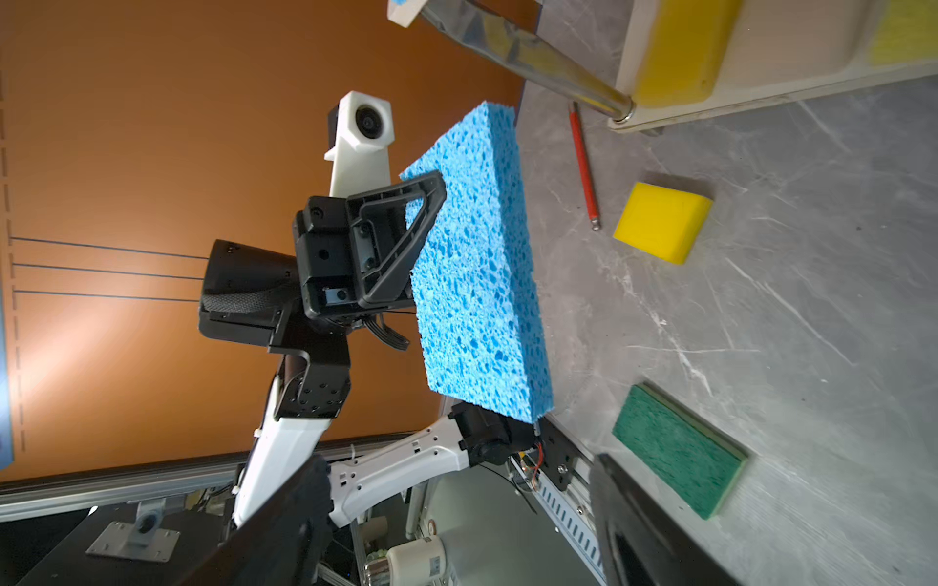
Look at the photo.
Prompt: Determine whether the blue sponge near [474, 269] is down or up from the dark green sponge near [682, 448] in the image.
Response: up

Prompt: Which side of the image would the blue sponge near [474, 269] move toward on its way to the dark green sponge near [682, 448], the left or the right?
Response: right

Prompt: Does the bright yellow sponge near [666, 214] exceed the width that fits between gripper fingers opened to 40 millimeters?
Response: yep

Prompt: Does sliding the dark green sponge near [682, 448] across to the blue sponge near [474, 269] bring it closer to the camera or take it farther from the camera?
Response: closer

Prompt: Is the dark green sponge near [682, 448] wider than what fits between fingers that open to 50 millimeters?
Response: yep

Prompt: If the robot picked up the bright yellow sponge near [666, 214], which way would it have to carry it in the image to reach the dark green sponge near [682, 448], down or up?
Response: down

Prompt: Taking the bright yellow sponge near [666, 214] as the fixed target, in which direction, right or left, must the blue sponge near [474, 269] travel within the frame?
Response: right

Prompt: The blue sponge near [474, 269] stays put; to reach it, must the bright yellow sponge near [666, 214] move farther from the camera or closer to it?
Response: closer

